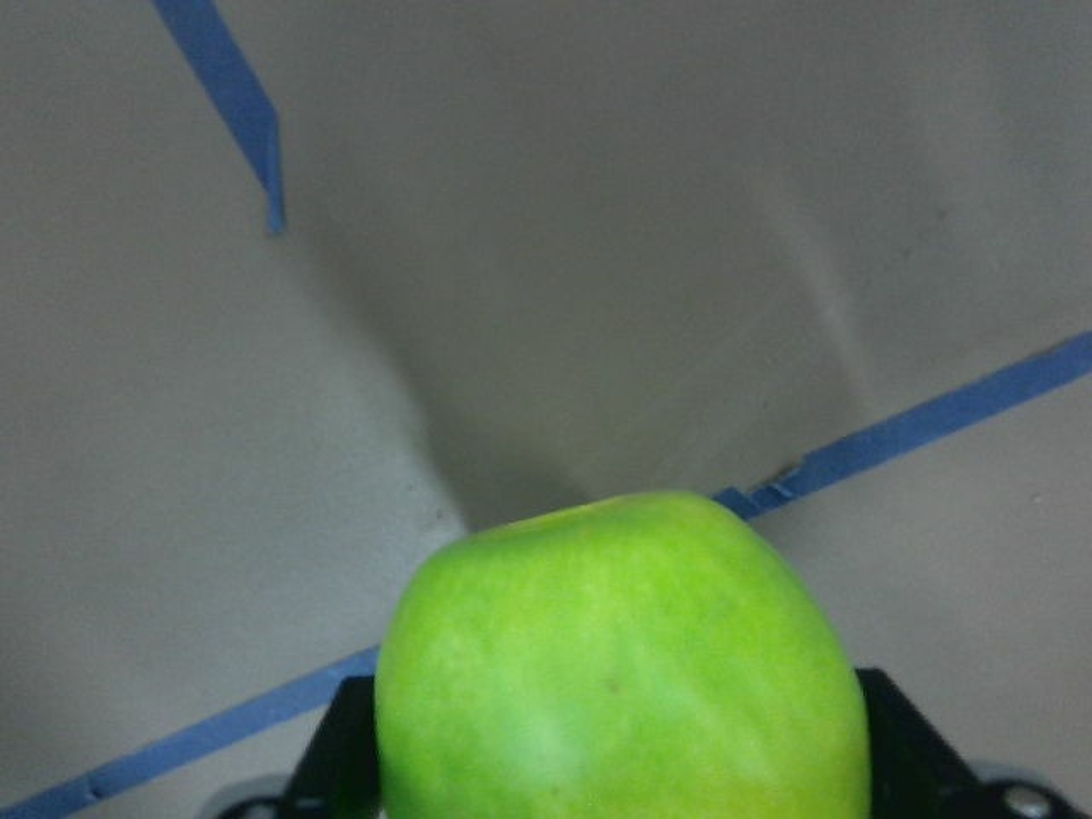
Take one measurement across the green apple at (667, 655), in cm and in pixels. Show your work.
Real size ≈ 9.1 cm
Opposite edges: (381, 655), (845, 655)
Size in pixels = 845 - 381 = 464 px
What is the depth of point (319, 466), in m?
0.178
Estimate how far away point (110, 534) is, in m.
0.185
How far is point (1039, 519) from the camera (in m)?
0.182
